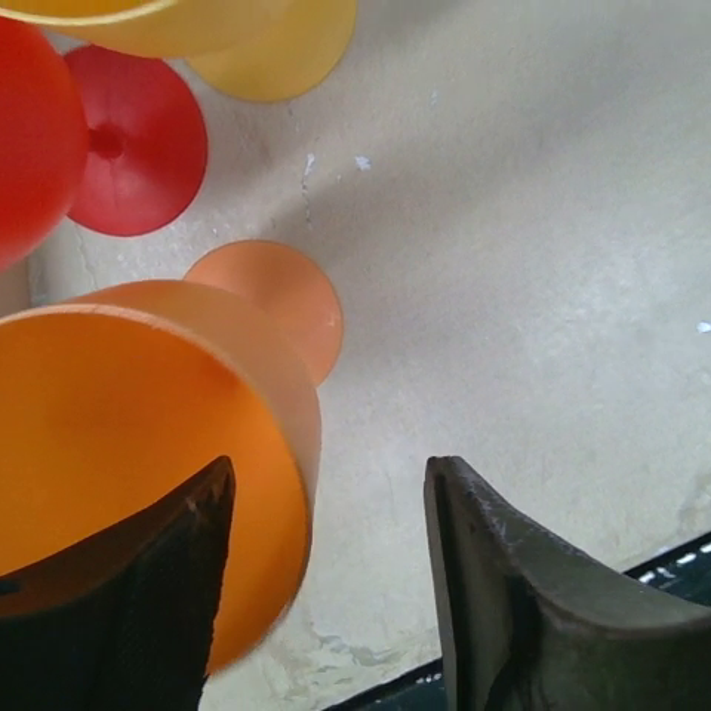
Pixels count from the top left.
Would a 0.98 centimeters advance of the gripper leave its fingertips short of the spot where they're even with the orange cup near (55, 378)? Write 1 for yes and 0 for no.
=> 1
Could you check whether the orange cup near (55, 378) is right or left of the gripper in this image?
=> left
